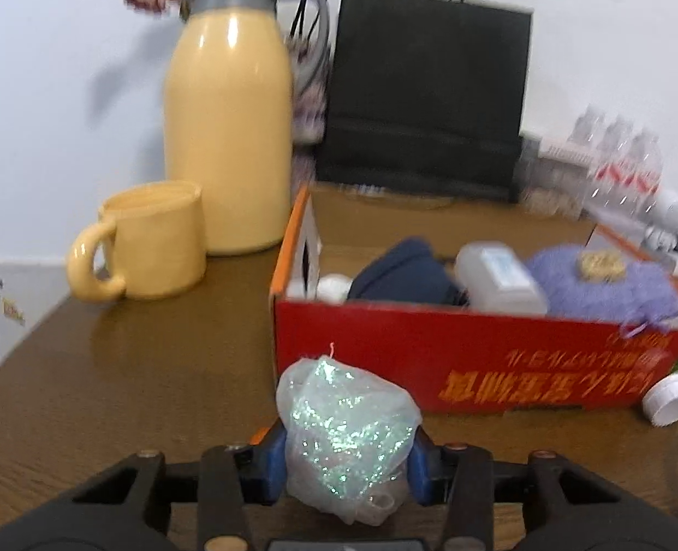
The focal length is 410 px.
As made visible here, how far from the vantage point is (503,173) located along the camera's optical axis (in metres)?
0.51

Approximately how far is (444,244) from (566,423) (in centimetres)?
23.6

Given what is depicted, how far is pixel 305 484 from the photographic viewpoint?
0.12 metres

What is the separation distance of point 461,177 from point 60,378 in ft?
1.65

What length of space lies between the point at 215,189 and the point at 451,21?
0.37 meters

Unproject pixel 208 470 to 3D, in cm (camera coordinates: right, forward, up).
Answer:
(-3.1, 8.3, -4.5)

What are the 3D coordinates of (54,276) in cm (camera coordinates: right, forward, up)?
(-64.0, 75.1, 2.1)

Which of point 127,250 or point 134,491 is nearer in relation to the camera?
point 134,491

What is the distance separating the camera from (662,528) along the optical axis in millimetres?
45

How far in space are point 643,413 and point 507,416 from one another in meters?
0.12

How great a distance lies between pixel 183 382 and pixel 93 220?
645mm

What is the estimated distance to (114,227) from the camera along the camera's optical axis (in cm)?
28.6

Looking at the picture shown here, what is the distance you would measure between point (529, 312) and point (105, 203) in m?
0.34

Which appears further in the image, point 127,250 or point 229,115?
point 229,115

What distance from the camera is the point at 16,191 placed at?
0.68 meters

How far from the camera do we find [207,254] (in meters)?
0.40

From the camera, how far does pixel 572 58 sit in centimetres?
51.9

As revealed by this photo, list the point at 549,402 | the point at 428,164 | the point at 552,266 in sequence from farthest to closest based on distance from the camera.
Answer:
the point at 428,164, the point at 552,266, the point at 549,402

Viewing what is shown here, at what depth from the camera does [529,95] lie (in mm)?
561

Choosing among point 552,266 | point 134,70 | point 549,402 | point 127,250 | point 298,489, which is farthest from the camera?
point 134,70

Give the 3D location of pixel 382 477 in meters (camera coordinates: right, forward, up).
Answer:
(0.014, 0.117, -0.064)

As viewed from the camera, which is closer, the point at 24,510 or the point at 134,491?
the point at 134,491

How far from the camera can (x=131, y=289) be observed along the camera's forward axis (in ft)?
1.03
